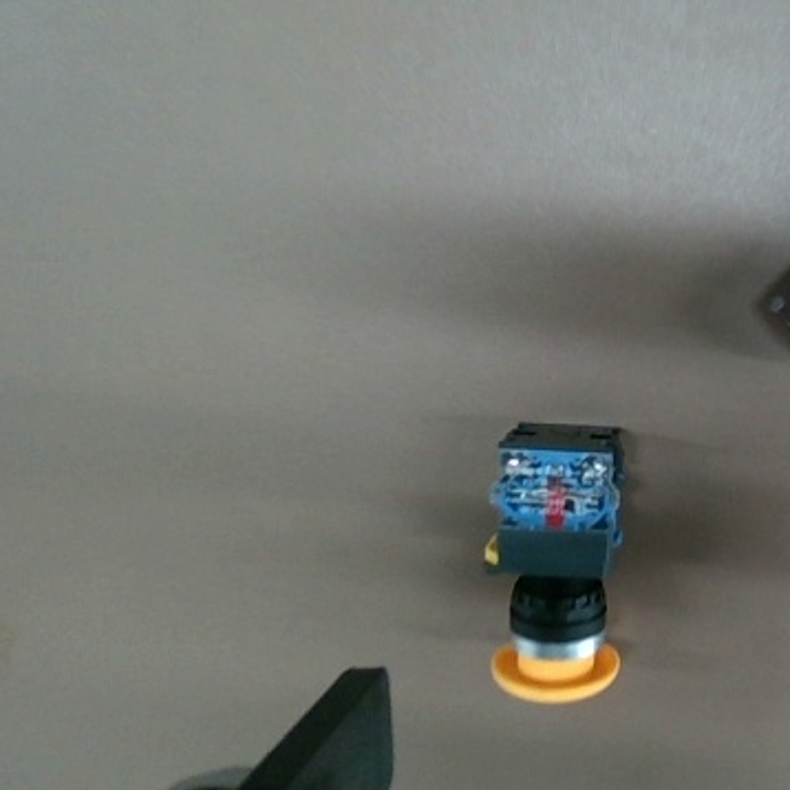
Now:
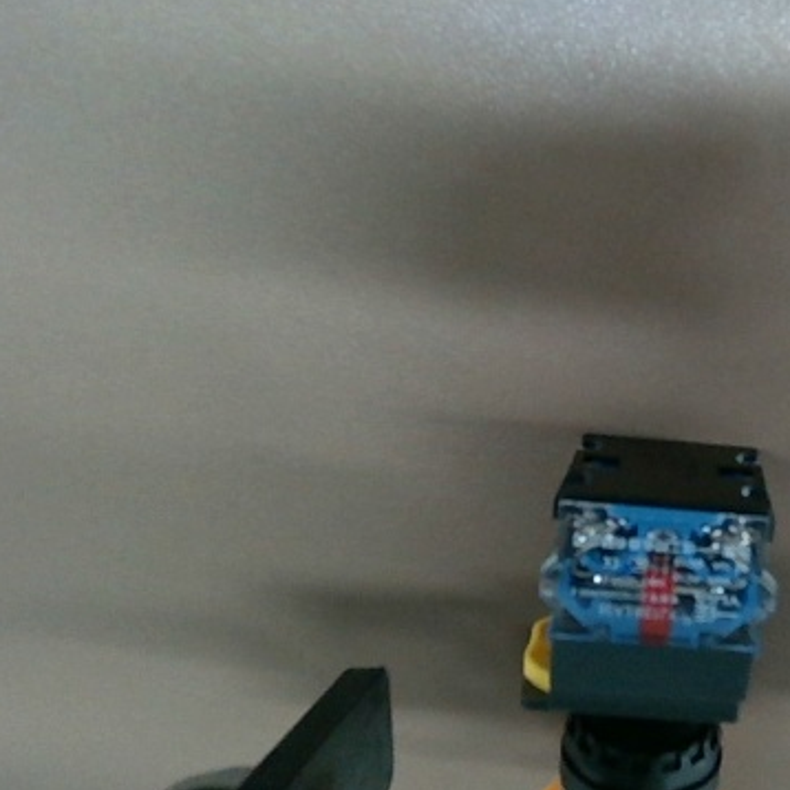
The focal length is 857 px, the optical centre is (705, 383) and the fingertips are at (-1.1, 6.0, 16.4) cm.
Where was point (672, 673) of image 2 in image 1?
[566, 548]
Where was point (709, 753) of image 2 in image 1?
[596, 600]
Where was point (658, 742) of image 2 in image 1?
[563, 592]
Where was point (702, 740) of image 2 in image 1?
[591, 592]
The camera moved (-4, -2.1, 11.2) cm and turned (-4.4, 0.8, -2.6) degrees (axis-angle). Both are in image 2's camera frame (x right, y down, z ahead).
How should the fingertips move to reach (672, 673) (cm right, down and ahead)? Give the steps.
Same point in image 1: (566, 548)
Lens distortion: small
With the camera's turn undone = (566, 548) rotated by (4.4, -0.8, 2.6) degrees = (550, 474)
Shift in y = 474 - 673 = -199 px
Pixels from centre = 474 - 383 = 91 px
Depth = (focal length × move down - pixels from centre × move ahead) / shift = (857 × (-2.1) - 91 × 11.2) / (-199) = (-1799.7 - 1019.2) / (-199) = -2818.9 / (-199) = 14.2 cm
Right of the camera = (x - centre x) × depth / focal length = (672 - 705) × 14.2 / 857 = -0.5 cm
Down from the camera = (y - centre y) × depth / focal length = (673 - 383) × 14.2 / 857 = 4.8 cm
From the fingertips = (right, down, depth) - fingertips = (-0.5, 4.8, 14.2) - (-1.1, 6.0, 16.4) = (0.6, -1.2, -2.2) cm
If I closed now, would that point be between the fingertips? maybe
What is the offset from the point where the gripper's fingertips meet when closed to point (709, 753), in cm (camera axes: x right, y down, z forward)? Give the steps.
Same point in image 1: (596, 600)
Lens distortion: small
With the camera's turn undone = (596, 600) rotated by (4.4, -0.8, 2.6) degrees = (578, 526)
Shift in y = 526 - 753 = -227 px
Pixels from centre = 526 - 383 = 143 px
Depth = (focal length × move down - pixels from centre × move ahead) / shift = (857 × (-2.1) - 143 × 11.2) / (-227) = (-1799.7 - 1601.6) / (-227) = -3401.3 / (-227) = 15.0 cm
Right of the camera = (x - centre x) × depth / focal length = (709 - 705) × 15.0 / 857 = 0.1 cm
Down from the camera = (y - centre y) × depth / focal length = (753 - 383) × 15.0 / 857 = 6.5 cm
From the fingertips = (right, down, depth) - fingertips = (0.1, 6.5, 15.0) - (-1.1, 6.0, 16.4) = (1.2, 0.5, -1.4) cm
If I closed now, would that point be between the fingertips? yes
